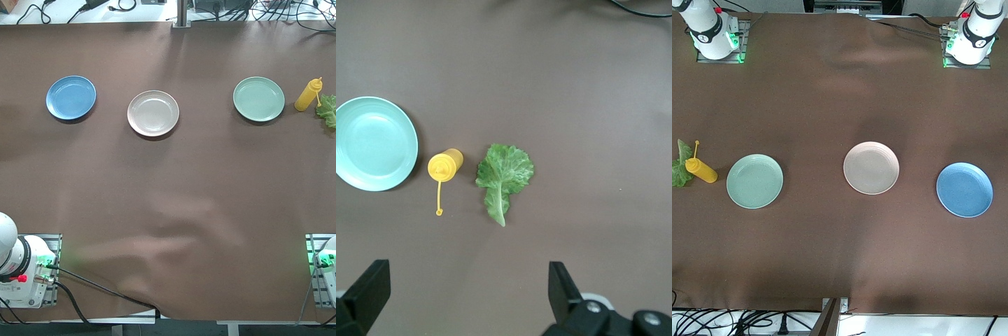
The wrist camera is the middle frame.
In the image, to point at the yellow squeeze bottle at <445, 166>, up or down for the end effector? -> up
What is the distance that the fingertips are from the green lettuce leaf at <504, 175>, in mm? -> 417
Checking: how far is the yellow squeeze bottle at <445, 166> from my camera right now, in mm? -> 447
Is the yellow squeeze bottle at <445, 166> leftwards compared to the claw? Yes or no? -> yes
